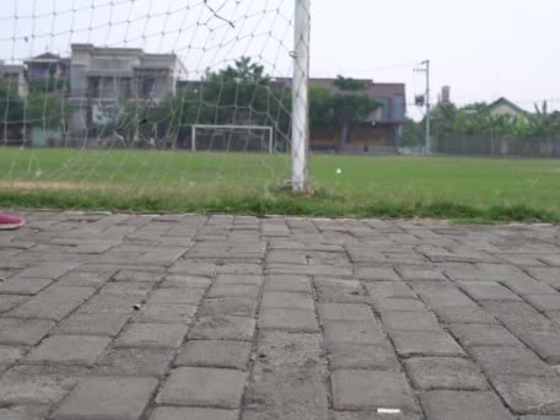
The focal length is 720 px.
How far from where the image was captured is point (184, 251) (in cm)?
356

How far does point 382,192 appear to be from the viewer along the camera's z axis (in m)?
8.31

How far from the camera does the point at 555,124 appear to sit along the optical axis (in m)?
62.9

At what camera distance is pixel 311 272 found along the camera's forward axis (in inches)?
123

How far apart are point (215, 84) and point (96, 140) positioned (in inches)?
57.8

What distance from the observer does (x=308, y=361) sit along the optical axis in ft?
6.36

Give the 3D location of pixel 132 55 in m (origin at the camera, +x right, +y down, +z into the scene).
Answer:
(-1.55, -1.62, 7.56)

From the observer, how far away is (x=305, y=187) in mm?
6462

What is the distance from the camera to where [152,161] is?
35.1 feet

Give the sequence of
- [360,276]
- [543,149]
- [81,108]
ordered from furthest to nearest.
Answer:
[543,149]
[81,108]
[360,276]

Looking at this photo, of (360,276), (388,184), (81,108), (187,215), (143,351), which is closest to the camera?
(143,351)

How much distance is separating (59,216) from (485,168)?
68.0 feet

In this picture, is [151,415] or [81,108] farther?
[81,108]

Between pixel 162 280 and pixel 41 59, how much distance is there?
5.47m

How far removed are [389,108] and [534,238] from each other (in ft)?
204

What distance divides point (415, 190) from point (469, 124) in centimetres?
5557

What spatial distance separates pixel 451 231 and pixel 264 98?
3986mm

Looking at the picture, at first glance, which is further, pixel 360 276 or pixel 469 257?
pixel 469 257

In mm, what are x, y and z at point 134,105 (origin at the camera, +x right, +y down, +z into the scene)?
(-1629, -1176, 8082)

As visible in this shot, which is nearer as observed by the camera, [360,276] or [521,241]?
[360,276]

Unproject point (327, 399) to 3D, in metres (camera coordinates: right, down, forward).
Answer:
(0.11, 0.44, 1.68)

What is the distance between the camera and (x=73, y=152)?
8.69m

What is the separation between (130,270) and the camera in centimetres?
304
